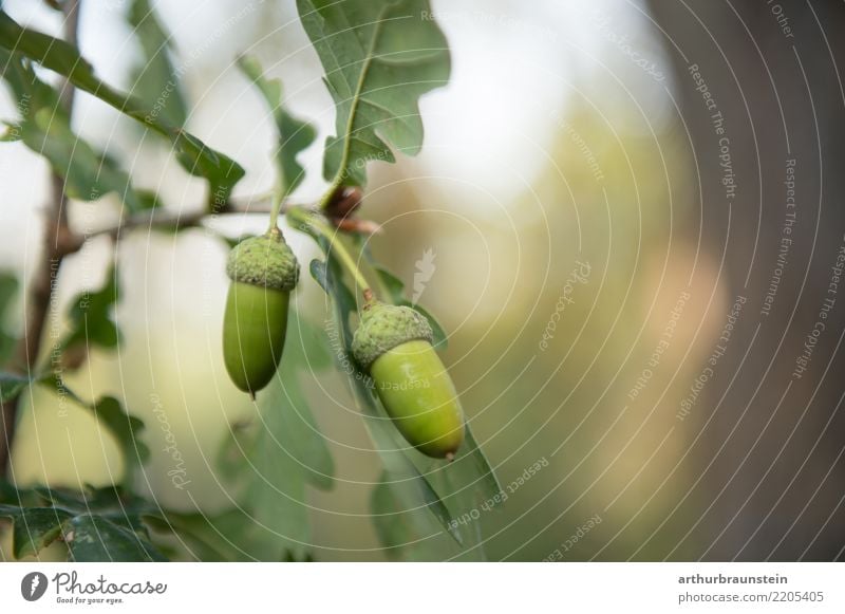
Work out how far the green leaf near 377,416 is from the acorn near 257,309. Answer: 1.3 inches
Need depth of the acorn cap near 387,331 from the camera. Answer: 7.9 inches
Find the depth of point 181,524. Answer: 9.9 inches
